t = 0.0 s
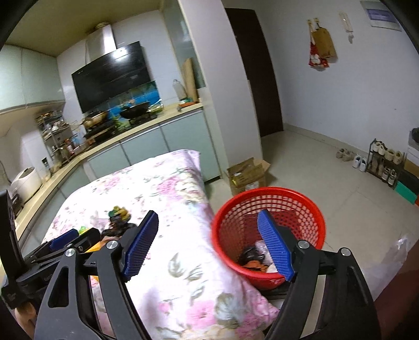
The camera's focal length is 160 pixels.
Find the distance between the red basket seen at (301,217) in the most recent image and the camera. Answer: 0.29 metres
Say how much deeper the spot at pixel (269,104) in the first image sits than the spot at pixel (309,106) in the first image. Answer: 0.43 metres
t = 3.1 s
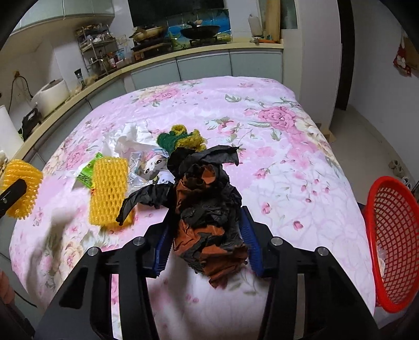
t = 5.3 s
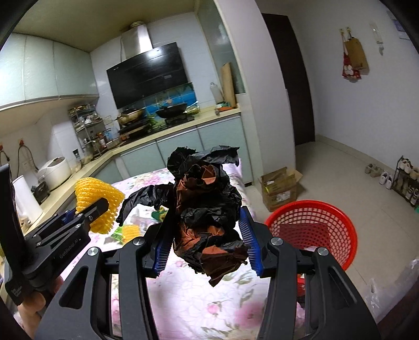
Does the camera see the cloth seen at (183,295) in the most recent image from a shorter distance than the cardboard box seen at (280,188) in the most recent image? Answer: yes
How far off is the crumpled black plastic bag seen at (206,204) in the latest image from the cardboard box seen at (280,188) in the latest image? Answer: 1.18 metres
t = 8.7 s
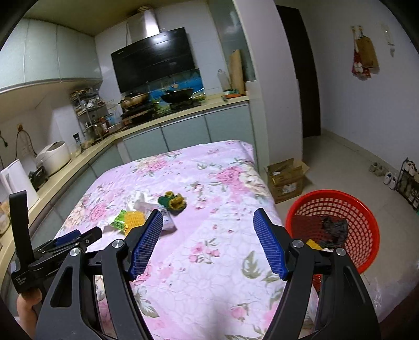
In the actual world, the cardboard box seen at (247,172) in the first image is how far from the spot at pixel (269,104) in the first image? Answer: 1.49 metres
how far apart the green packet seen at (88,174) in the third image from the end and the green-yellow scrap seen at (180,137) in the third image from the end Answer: 0.13 metres
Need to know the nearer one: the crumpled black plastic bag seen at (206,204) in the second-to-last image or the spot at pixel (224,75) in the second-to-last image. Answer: the crumpled black plastic bag seen at (206,204) in the second-to-last image
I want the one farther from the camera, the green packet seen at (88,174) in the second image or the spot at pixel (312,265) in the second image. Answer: the green packet seen at (88,174) in the second image
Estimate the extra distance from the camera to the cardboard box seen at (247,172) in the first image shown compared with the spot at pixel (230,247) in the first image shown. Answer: 0.84 metres
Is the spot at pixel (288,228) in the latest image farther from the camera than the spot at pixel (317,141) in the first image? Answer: no
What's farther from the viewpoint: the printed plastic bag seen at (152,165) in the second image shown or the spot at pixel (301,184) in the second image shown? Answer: the printed plastic bag seen at (152,165) in the second image shown
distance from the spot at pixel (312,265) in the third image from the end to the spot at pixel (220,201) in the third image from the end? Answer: 0.06 metres
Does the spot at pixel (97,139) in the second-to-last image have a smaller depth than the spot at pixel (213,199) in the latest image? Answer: no
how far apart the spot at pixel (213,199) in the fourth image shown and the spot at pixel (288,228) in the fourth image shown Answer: 0.17 metres
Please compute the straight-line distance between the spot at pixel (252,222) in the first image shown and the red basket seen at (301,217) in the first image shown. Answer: 0.12 metres
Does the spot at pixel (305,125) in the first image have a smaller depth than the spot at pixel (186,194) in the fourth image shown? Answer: no
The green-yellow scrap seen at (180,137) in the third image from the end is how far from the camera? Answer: 0.17 metres
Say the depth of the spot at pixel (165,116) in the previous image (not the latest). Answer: 1.42 metres
